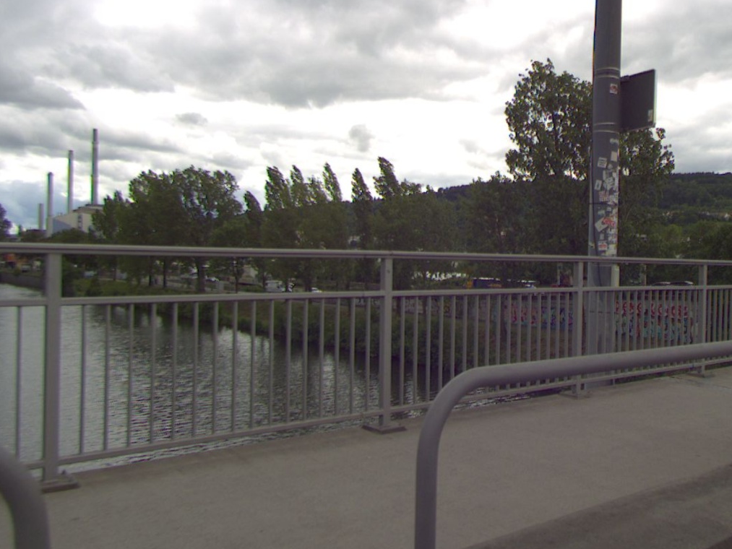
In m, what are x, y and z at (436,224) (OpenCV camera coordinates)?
(8.04, -5.35, 78.93)

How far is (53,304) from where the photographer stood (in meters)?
4.27

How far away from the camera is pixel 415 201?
79565 mm

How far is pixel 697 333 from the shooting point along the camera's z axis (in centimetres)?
784

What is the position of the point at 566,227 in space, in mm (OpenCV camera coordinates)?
(16921, -3808, 58585)

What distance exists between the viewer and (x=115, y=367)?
439 centimetres

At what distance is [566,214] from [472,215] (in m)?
14.2

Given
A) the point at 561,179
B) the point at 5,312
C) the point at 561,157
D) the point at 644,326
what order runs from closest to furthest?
1. the point at 5,312
2. the point at 644,326
3. the point at 561,179
4. the point at 561,157

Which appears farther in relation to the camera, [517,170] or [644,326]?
[517,170]

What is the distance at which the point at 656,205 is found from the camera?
6271 centimetres

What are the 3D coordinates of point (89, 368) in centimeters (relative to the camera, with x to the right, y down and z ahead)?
(-157, 52, 441)

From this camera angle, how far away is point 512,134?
68.1 meters

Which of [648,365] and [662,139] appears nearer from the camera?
[648,365]

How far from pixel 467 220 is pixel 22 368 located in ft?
241

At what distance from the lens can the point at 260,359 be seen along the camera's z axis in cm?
495

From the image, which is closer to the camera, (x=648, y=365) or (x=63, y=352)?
(x=63, y=352)

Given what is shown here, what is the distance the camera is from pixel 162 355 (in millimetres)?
4447

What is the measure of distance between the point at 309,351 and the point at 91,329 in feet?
4.70

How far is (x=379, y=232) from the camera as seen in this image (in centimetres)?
8007

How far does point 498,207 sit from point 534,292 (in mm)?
71126

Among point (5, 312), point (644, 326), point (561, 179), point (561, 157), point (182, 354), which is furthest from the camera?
point (561, 157)

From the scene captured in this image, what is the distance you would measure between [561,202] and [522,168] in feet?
20.4

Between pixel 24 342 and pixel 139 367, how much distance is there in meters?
0.62
